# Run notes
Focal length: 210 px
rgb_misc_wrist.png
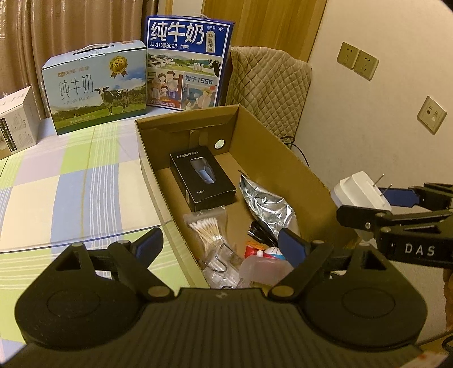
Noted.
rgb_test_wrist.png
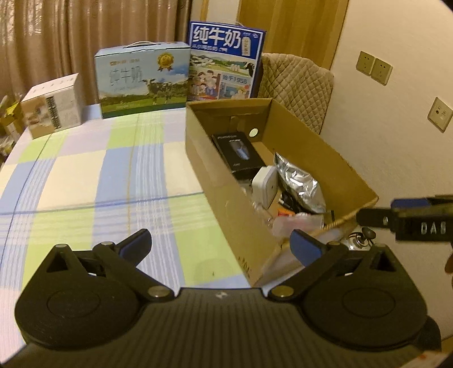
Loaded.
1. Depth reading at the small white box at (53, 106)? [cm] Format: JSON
{"result_cm": 42.5}
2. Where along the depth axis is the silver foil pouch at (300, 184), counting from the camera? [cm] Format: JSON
{"result_cm": 38.0}
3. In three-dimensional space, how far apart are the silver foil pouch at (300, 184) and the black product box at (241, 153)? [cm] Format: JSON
{"result_cm": 13.4}
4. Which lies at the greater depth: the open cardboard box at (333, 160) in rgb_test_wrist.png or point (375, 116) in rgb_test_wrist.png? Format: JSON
{"result": "point (375, 116) in rgb_test_wrist.png"}
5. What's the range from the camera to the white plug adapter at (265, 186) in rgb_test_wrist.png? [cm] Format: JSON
{"result_cm": 36.3}
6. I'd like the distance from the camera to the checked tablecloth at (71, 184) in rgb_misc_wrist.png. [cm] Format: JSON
{"result_cm": 35.7}
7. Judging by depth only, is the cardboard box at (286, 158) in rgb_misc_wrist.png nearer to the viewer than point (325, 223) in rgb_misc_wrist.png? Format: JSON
{"result": false}
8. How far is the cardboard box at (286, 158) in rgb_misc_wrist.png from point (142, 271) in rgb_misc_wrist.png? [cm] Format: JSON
{"result_cm": 30.9}
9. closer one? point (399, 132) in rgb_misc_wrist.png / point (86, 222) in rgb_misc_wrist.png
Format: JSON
{"result": "point (86, 222) in rgb_misc_wrist.png"}
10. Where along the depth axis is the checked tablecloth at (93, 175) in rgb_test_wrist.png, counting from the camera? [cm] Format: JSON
{"result_cm": 39.6}
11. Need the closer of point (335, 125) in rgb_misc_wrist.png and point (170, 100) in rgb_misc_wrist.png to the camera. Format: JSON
{"result": "point (170, 100) in rgb_misc_wrist.png"}
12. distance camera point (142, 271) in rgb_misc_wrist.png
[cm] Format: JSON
{"result_cm": 7.1}
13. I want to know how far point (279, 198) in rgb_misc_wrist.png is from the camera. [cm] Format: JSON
{"result_cm": 34.9}
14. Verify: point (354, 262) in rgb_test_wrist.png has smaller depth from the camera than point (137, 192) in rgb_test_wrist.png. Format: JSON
{"result": true}
